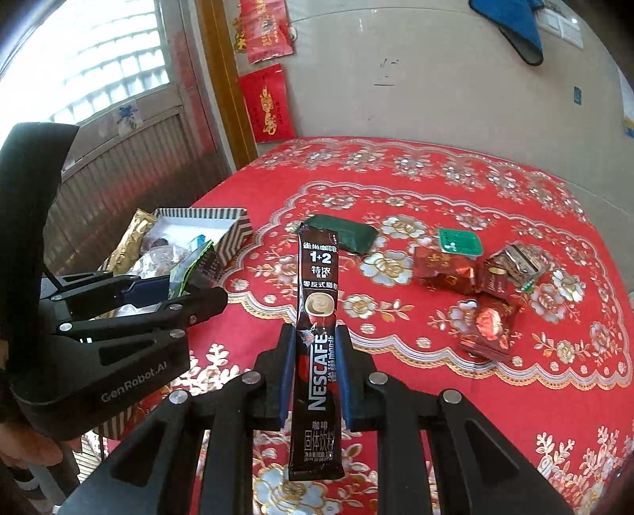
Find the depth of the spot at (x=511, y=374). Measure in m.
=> 0.144 metres
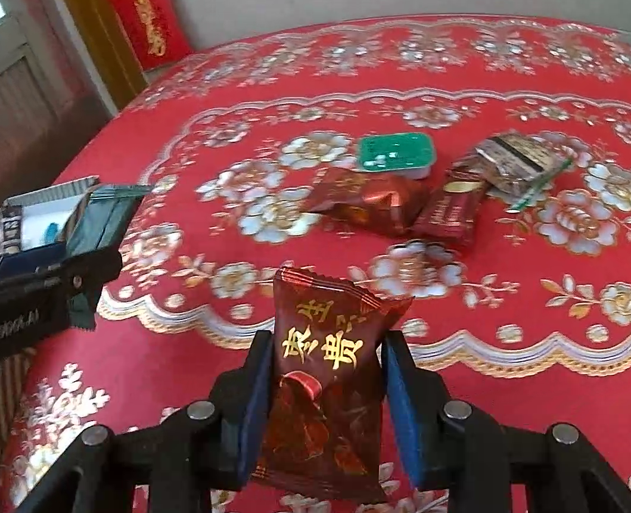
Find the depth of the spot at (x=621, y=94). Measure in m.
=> 0.263 metres
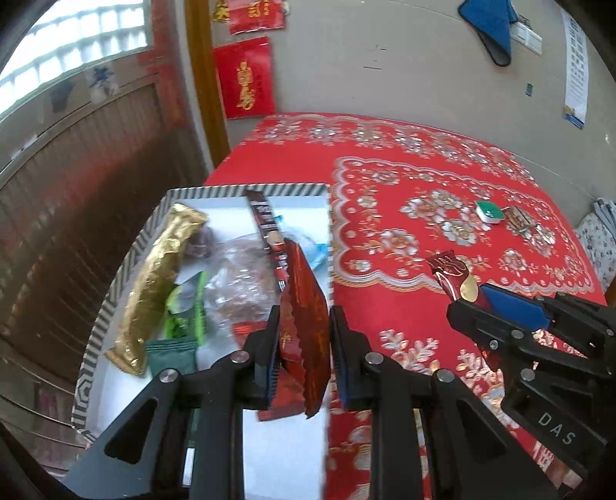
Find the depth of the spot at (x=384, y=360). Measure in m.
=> 0.076 metres
